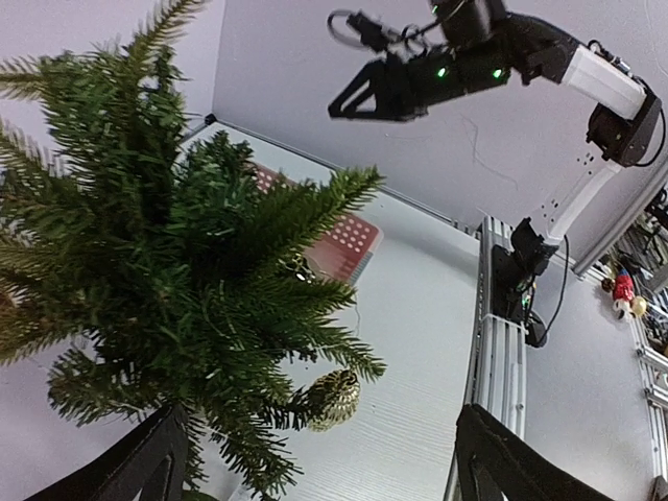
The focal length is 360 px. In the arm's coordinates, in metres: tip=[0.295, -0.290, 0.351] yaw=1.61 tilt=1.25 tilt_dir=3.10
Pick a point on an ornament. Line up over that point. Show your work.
Ornament: at (335, 390)
Spot straight below the gripper: (267, 484)
Offset right in the image ≈ 0.035 m
Offset up in the image ≈ 0.060 m
Image right, in the arm's axes = (cos(yaw), sin(yaw)) = (cos(1.61), sin(1.61)) = (-0.039, 0.999)
Image up, in the arm's axes = (-sin(yaw), cos(yaw)) = (-0.999, -0.039)
Move = offset right × image right + offset up × image up = 0.035 × (-0.039, 0.999) + 0.060 × (-0.999, -0.039) = (-0.061, 0.033) m
New position = tip + move = (0.295, -0.290) + (-0.061, 0.033) = (0.234, -0.257) m
Length of the move = √((-0.061)² + 0.033²) = 0.069 m
Lined up already (within 0.02 m)? 0.069 ≥ 0.02, so no
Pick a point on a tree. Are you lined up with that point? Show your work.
Tree: at (147, 249)
Spot straight below the gripper: (267, 484)
Offset right in the image ≈ -0.074 m
Offset up in the image ≈ 0.069 m
Image right, in the arm's axes = (cos(yaw), sin(yaw)) = (cos(1.61), sin(1.61)) = (-0.039, 0.999)
Image up, in the arm's axes = (-sin(yaw), cos(yaw)) = (-0.999, -0.039)
Move = offset right × image right + offset up × image up = -0.074 × (-0.039, 0.999) + 0.069 × (-0.999, -0.039) = (-0.066, -0.077) m
New position = tip + move = (0.295, -0.290) + (-0.066, -0.077) = (0.229, -0.367) m
Length of the move = √((-0.066)² + (-0.077)²) = 0.101 m
Lined up (within 0.02 m)? 0.101 ≥ 0.02, so no
